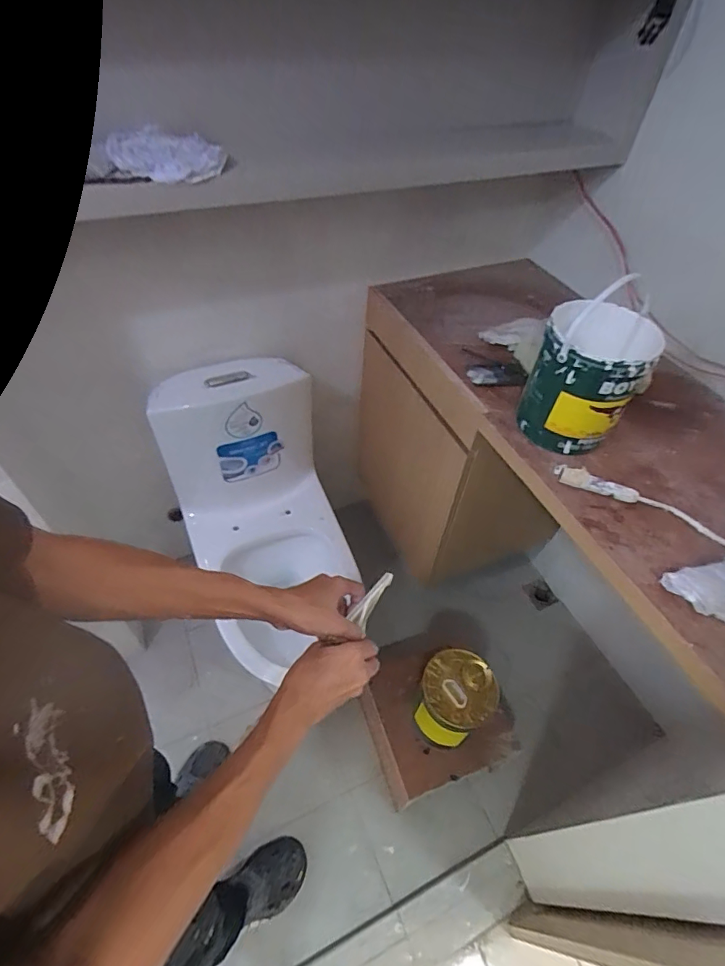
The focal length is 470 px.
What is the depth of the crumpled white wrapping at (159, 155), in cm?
69.9
